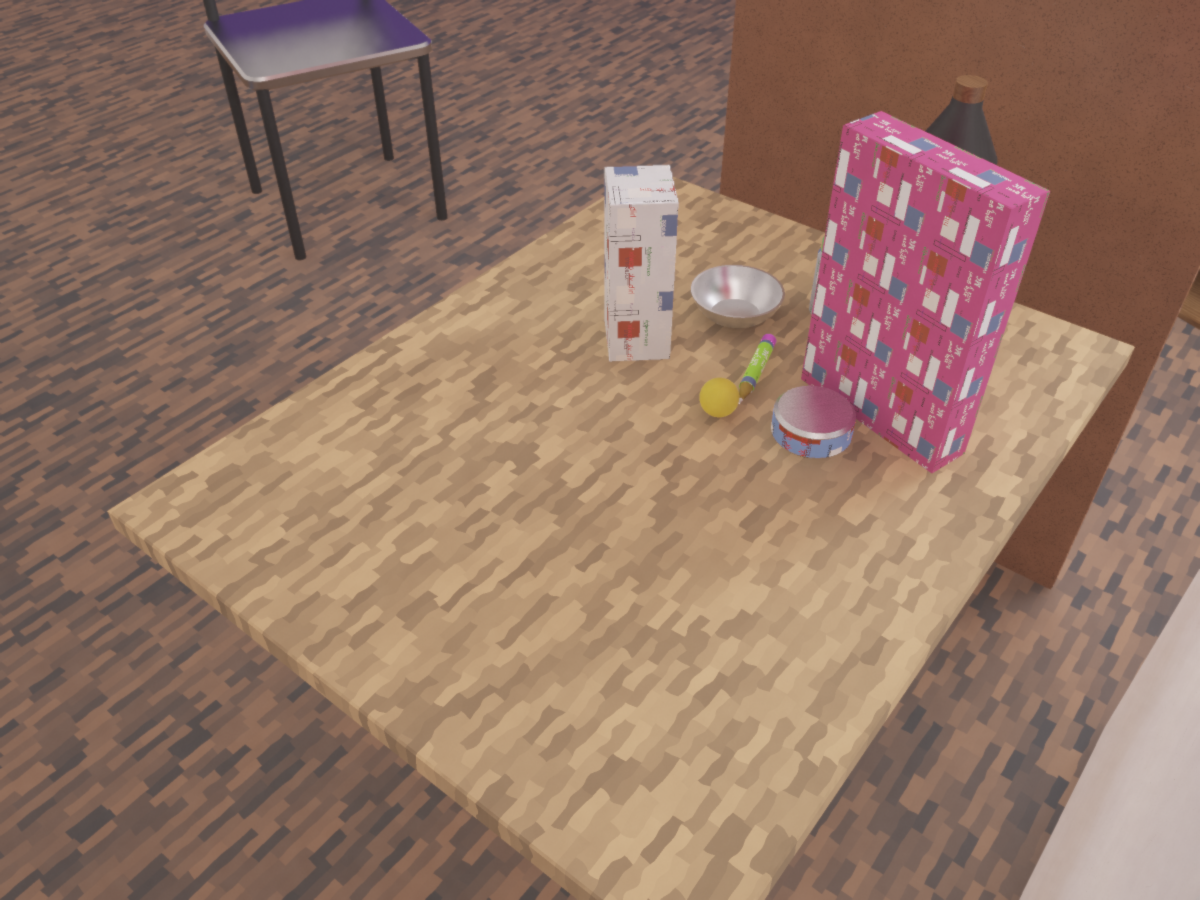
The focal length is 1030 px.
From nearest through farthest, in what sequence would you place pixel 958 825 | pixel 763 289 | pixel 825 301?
pixel 825 301 → pixel 763 289 → pixel 958 825

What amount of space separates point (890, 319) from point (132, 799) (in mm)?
1250

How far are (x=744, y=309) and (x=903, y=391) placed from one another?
0.920 feet

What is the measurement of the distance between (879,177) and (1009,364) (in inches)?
13.90

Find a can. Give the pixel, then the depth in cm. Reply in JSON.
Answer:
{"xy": [813, 422], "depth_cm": 106.1}

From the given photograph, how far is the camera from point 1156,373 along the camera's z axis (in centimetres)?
221.6

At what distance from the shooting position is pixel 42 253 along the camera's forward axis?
257.6 centimetres

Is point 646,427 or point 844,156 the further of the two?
point 646,427

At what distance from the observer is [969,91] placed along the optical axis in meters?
1.008

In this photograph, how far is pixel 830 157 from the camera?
1593 millimetres

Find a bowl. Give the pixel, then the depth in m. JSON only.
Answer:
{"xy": [737, 295], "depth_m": 1.279}

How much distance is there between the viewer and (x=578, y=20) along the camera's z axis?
3709 mm

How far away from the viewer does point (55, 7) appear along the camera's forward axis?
12.514ft

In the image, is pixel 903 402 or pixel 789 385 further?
pixel 789 385

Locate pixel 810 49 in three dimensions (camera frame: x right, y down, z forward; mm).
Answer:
(309, -588, 1516)

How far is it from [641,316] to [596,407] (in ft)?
0.379

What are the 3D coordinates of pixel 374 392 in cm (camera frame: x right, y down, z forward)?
(-25.2, -6.4, 115.3)

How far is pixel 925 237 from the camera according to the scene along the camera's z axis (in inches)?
36.82

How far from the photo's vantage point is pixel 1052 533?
1.713m
